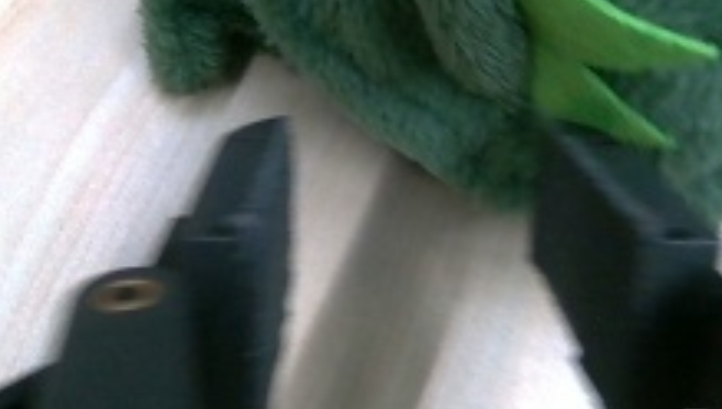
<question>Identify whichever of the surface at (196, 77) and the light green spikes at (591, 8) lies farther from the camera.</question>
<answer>My answer is the surface at (196, 77).</answer>
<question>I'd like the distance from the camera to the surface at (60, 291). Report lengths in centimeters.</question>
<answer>Close to 13.1 cm.</answer>
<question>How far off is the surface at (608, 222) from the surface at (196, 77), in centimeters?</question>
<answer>The distance is about 9.5 cm.</answer>
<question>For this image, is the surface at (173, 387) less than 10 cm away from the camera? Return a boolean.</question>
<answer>true</answer>
